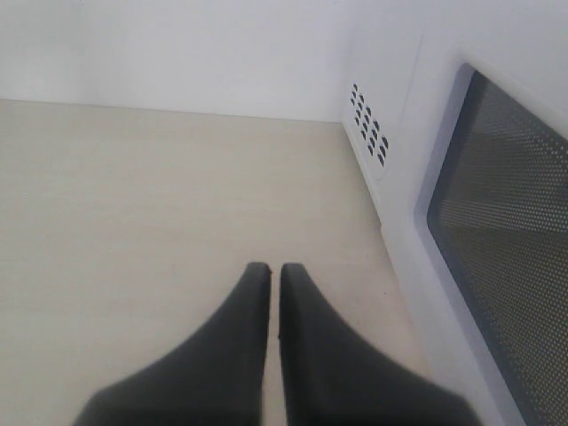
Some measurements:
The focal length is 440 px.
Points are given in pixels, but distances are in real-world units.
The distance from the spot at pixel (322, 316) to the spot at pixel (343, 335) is 9 millimeters.
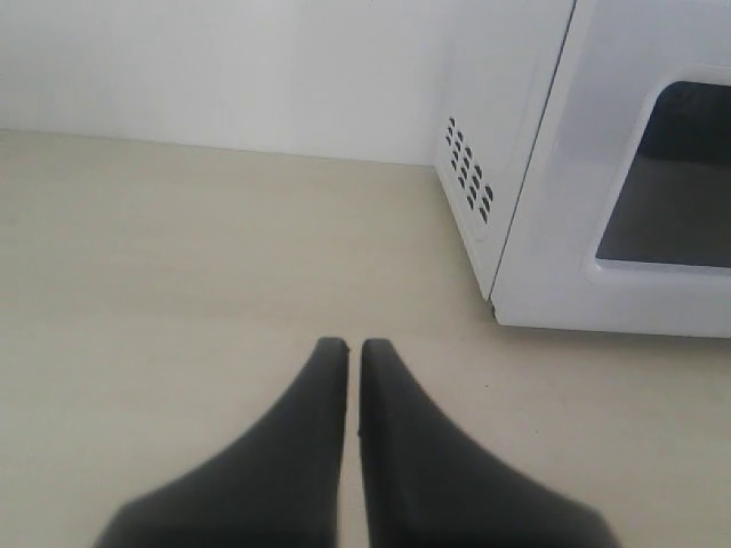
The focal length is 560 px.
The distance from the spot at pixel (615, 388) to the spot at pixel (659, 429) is 37 millimeters.
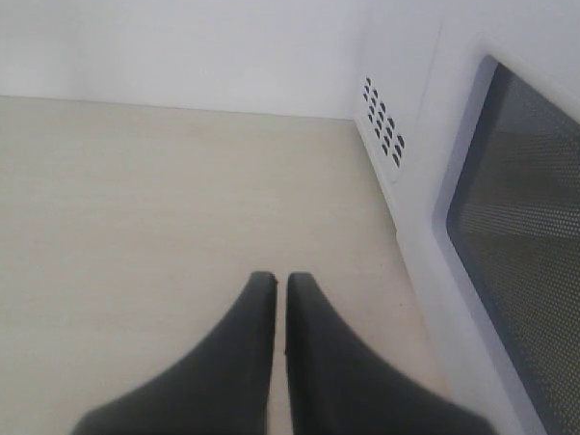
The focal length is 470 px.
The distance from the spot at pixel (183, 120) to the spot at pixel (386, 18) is 288 millimeters.
